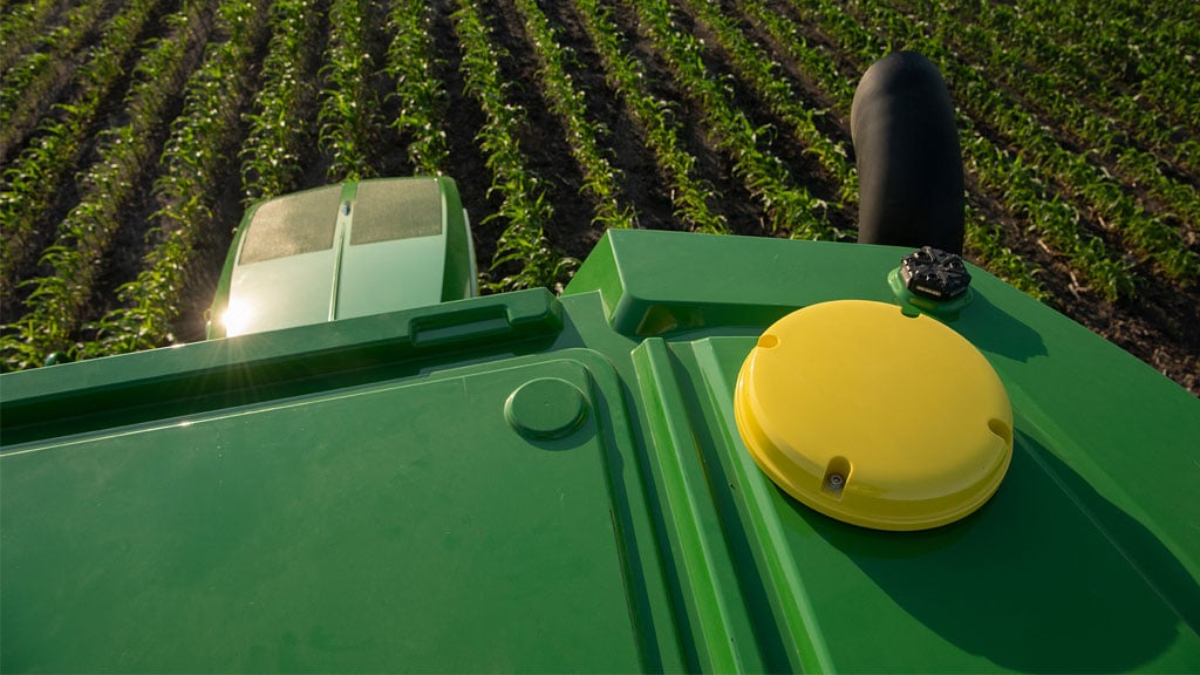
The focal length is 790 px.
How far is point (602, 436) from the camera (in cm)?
74.8
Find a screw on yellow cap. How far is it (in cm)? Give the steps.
Position in the image: (873, 416)
Opposite edges: (742, 368), (1008, 462)
Span in pixels = √((1008 - 742)² + (462 - 368)²) = 282 px
Physical span ≈ 24.5 cm
Depth = focal length · physical span / span in pixels = 790 · 24.5 / 282 = 68.6 cm
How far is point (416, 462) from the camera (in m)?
0.72
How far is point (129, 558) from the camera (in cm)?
65.9
